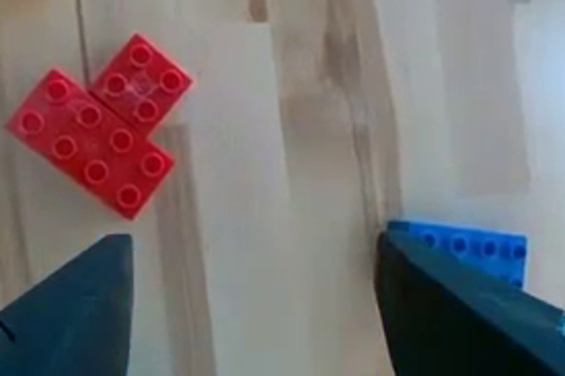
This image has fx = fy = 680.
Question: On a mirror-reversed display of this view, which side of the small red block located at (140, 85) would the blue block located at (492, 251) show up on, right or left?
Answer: left

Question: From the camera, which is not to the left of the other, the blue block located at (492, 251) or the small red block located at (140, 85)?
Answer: the blue block

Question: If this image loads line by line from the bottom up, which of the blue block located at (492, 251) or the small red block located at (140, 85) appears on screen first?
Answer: the blue block

